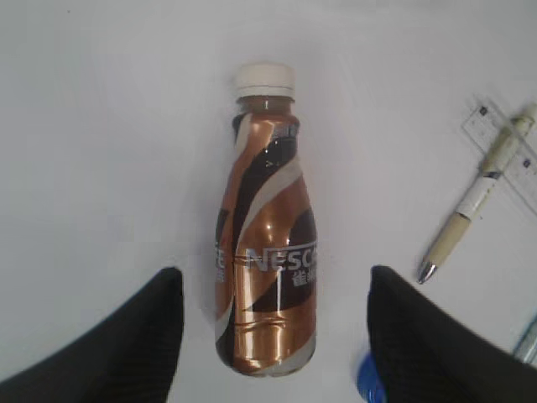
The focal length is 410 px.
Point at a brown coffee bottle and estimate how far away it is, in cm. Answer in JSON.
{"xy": [268, 252], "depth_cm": 20.8}
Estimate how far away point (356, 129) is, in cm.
26.8
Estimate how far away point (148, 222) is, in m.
0.247
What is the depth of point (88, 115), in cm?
23.6
